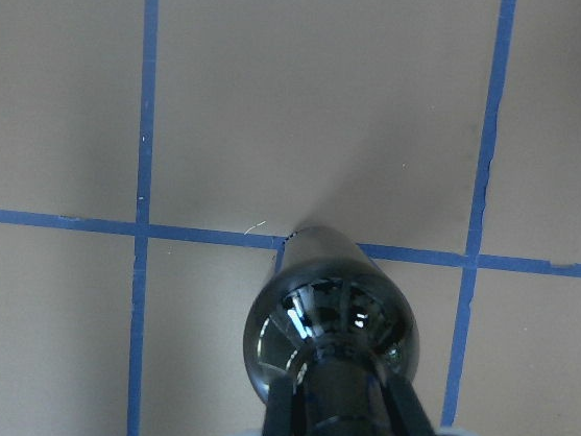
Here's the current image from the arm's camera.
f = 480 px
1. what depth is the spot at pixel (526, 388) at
34.5 cm
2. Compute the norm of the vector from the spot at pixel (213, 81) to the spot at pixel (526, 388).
31.8 cm
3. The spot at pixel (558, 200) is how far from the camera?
32.7 cm
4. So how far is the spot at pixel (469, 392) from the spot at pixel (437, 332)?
5.2 cm
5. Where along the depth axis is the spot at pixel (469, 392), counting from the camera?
35.0 cm
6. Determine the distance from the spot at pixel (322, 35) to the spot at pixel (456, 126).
11.1 cm
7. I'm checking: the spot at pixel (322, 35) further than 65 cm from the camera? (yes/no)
No
